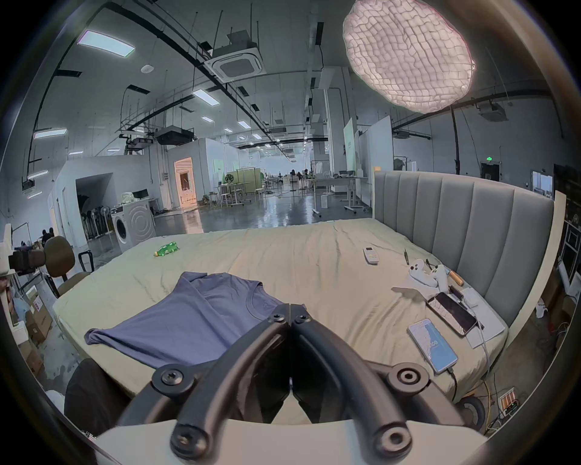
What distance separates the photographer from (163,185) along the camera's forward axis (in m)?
6.327

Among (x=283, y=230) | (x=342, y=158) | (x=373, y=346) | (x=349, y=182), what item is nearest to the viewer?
(x=373, y=346)

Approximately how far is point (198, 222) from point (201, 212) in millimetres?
1380

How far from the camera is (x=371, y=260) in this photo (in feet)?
2.073

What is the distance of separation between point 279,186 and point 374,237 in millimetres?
6880

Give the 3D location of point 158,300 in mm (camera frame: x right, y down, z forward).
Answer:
(-481, 247, 469)

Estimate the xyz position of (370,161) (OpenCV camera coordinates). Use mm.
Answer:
(1727, -1545, 3275)

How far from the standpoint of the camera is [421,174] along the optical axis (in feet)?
2.003

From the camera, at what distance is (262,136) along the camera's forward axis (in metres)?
7.360

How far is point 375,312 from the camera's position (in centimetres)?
39.3

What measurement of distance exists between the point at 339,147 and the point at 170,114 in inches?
293.21

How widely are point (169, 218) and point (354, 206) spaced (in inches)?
236.96

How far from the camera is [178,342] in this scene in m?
0.319

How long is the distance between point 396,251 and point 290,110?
29.099ft

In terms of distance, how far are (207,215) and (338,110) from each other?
5.823 meters

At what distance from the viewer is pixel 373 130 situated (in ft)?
9.018

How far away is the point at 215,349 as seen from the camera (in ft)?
1.039

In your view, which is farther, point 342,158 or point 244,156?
point 244,156

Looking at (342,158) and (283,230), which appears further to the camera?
(342,158)

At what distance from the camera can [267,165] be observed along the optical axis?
7522 millimetres

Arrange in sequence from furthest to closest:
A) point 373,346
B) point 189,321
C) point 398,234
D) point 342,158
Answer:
1. point 342,158
2. point 398,234
3. point 189,321
4. point 373,346

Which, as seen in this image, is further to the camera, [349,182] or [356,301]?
[349,182]

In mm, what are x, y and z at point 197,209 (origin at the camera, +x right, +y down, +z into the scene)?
(-3701, -920, 6109)
